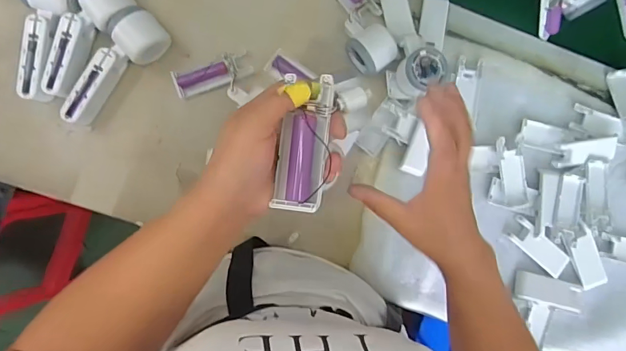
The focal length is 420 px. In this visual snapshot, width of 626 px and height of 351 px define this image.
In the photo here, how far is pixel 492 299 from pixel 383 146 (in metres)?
0.280

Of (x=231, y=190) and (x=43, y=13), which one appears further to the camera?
(x=43, y=13)

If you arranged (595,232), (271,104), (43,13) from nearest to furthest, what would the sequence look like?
(271,104) → (43,13) → (595,232)

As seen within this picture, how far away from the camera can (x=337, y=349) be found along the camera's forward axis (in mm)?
263

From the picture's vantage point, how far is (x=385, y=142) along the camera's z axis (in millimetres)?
578

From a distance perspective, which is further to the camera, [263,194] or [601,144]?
[601,144]

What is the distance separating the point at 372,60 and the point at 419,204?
286mm

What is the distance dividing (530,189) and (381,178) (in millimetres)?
224

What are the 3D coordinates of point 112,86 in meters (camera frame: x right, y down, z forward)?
(-0.267, -0.120, 0.575)

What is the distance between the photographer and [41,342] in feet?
1.049

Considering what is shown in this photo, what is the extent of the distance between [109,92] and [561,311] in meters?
0.713

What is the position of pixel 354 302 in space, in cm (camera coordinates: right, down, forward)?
(4.4, 13.0, 42.9)

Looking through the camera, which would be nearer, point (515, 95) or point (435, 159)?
point (435, 159)

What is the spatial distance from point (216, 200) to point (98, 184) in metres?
0.352

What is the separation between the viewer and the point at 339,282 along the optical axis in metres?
0.461

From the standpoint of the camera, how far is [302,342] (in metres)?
0.264

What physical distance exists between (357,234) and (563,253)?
0.309 meters

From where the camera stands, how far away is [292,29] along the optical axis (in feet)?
1.925

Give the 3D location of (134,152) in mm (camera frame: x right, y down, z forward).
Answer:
(-239, -32, 584)

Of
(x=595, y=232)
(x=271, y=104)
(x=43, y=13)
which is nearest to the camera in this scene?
(x=271, y=104)

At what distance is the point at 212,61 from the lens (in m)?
0.578

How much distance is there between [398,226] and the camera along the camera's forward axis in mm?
340

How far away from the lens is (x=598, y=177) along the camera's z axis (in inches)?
23.18
